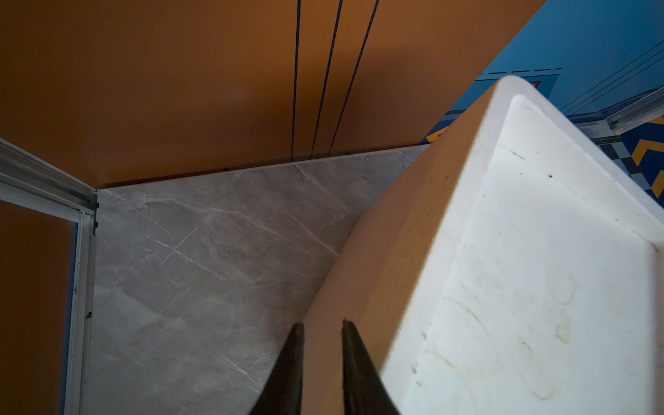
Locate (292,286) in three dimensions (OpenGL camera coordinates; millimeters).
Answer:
(-51, -119, -357)

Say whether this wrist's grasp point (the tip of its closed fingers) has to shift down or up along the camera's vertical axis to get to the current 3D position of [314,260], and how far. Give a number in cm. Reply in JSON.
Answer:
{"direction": "down", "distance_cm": 3.5}

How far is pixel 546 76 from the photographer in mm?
399

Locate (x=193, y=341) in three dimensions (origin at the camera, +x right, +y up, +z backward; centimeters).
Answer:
(-17.7, -17.5, -31.5)

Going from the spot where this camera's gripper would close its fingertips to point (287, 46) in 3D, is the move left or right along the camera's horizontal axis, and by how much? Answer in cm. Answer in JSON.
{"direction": "left", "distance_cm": 3.8}

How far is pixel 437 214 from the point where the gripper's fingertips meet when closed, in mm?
75

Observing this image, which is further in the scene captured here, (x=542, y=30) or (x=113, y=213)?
(x=113, y=213)

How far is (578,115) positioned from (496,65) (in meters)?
0.467

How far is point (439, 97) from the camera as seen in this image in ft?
1.218

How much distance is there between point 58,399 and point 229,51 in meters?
0.455

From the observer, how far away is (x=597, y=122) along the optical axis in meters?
0.614

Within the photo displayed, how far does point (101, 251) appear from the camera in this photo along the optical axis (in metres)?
0.330

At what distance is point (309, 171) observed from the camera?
0.421 meters

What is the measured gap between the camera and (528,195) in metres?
0.168

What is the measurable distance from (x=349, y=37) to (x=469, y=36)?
155 mm

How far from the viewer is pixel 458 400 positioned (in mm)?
119

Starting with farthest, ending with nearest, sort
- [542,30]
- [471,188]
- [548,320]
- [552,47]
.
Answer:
[552,47], [542,30], [548,320], [471,188]

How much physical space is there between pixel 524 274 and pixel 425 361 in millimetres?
87

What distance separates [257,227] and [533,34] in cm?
45.8

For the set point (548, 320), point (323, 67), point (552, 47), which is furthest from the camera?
point (552, 47)

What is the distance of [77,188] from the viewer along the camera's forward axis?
34.3 centimetres

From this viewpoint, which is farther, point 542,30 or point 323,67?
point 542,30

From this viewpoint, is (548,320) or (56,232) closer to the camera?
(548,320)

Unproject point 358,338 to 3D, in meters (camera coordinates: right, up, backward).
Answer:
(0.012, -0.045, -0.083)

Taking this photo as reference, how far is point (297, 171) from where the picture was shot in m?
0.416

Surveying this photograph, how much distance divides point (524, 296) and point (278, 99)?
296 millimetres

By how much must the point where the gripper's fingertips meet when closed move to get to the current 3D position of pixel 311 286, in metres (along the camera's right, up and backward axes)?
(-0.022, -0.070, -0.266)
